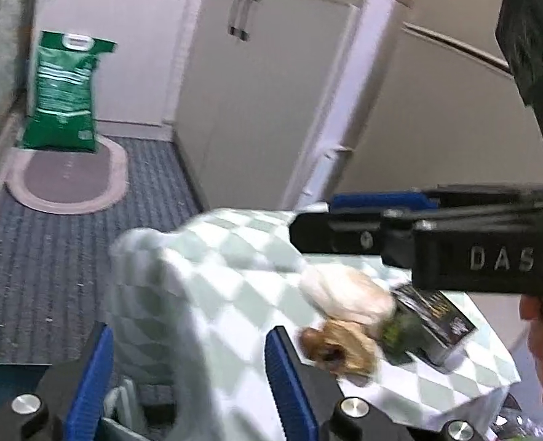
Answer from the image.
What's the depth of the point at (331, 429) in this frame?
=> It's roughly 7.6cm from the lens.
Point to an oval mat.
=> (69, 181)
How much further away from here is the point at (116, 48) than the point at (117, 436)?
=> The point at (116, 48) is farther by 90.8cm.
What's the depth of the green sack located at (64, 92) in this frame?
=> 107.8cm or so.
